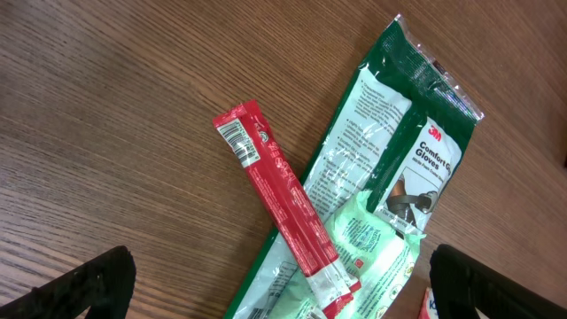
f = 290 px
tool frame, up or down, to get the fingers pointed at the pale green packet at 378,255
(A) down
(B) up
A
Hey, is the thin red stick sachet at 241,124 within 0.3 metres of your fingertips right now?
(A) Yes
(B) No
A
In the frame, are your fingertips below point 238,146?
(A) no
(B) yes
B
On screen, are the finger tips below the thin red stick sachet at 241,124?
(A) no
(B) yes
B
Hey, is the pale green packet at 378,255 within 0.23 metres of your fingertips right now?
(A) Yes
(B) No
A
